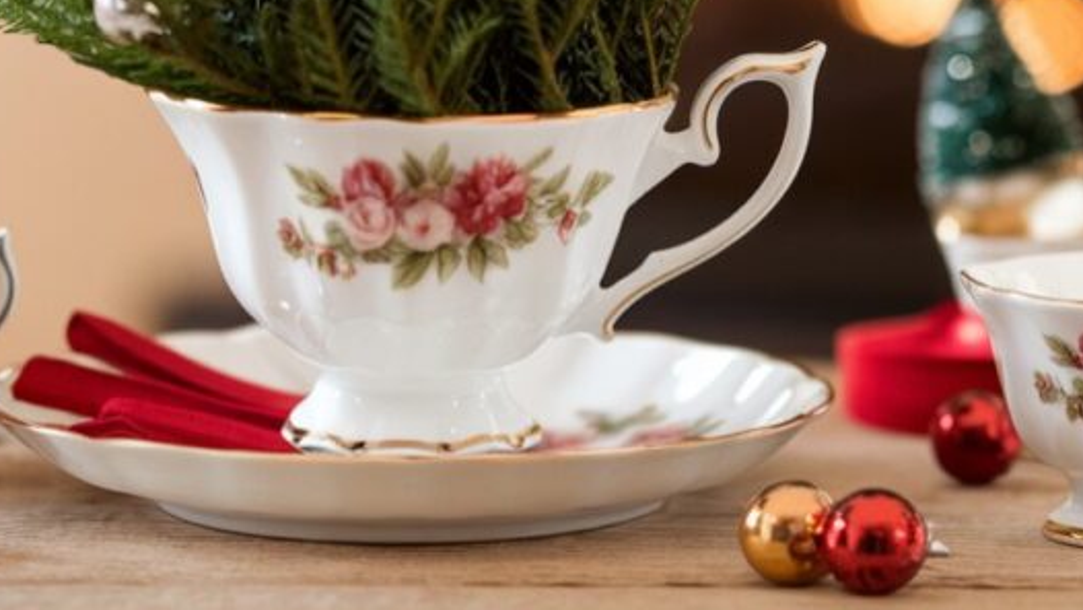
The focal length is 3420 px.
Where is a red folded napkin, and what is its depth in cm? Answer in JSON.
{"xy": [153, 394], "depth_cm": 65.5}
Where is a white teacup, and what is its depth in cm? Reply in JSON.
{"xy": [451, 246], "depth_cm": 59.5}
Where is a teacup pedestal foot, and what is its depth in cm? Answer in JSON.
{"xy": [410, 415], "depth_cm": 61.6}
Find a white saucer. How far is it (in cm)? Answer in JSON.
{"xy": [548, 491], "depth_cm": 59.2}
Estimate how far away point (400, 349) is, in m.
0.606
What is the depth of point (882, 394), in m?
0.709
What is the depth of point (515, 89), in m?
0.600
